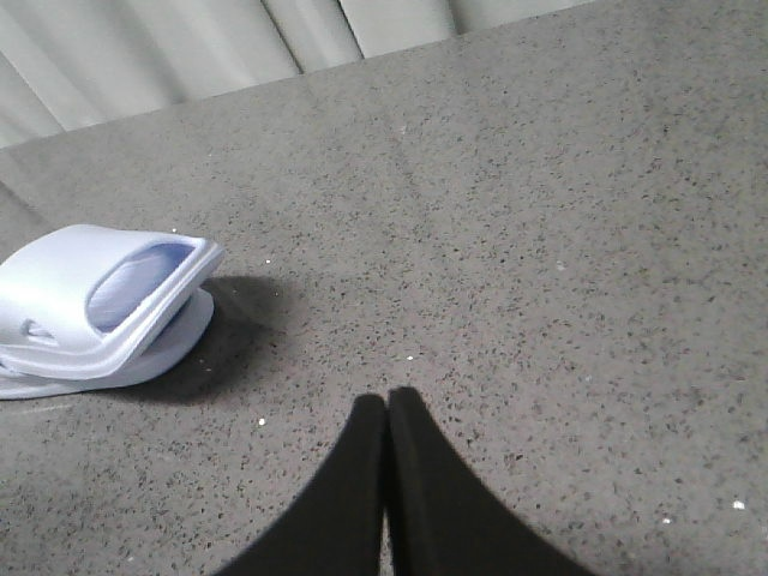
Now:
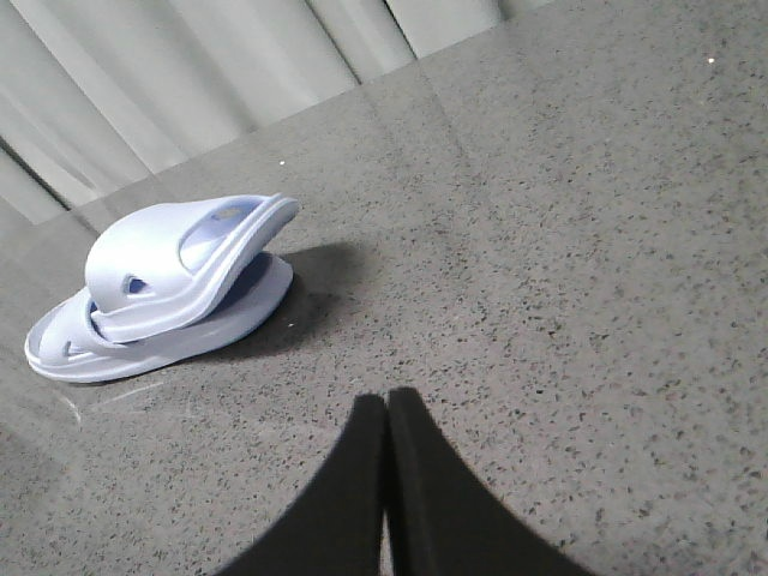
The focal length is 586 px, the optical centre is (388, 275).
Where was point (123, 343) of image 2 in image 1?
[21, 373]
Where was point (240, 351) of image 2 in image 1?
[151, 391]
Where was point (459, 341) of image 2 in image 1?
hidden
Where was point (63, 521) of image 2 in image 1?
out of view
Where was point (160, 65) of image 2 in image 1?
[78, 19]
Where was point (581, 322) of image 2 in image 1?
[499, 434]
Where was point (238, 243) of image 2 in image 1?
[157, 306]
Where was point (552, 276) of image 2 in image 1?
[476, 372]
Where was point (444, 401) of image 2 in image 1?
hidden
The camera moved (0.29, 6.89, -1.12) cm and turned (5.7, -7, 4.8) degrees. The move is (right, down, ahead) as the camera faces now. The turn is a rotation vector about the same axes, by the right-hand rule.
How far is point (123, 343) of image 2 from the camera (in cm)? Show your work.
Same point in image 1: (21, 373)
Lens distortion: small
With the camera's turn undone = (21, 373) rotated by (-5.7, 7, -4.8) degrees = (118, 452)
Disparity in y = 452 - 343 = 109 px
Pixels from centre = 452 - 275 = 177 px
Depth = (focal length · move down - pixels from centre · move ahead) / disparity = (586 · 6.89 - 177 · (-1.12)) / 109 = (4037.54 - (-198.24)) / 109 = 4235.78 / 109 = 38.9 cm
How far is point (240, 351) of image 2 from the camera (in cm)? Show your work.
Same point in image 1: (151, 391)
Lens distortion: small
With the camera's turn undone = (151, 391) rotated by (-5.7, 7, -4.8) degrees = (238, 463)
Disparity in y = 463 - 351 = 112 px
Pixels from centre = 463 - 275 = 188 px
Depth = (focal length · move down - pixels from centre · move ahead) / disparity = (586 · 6.89 - 188 · (-1.12)) / 112 = (4037.54 - (-210.56)) / 112 = 4248.1 / 112 = 37.9 cm
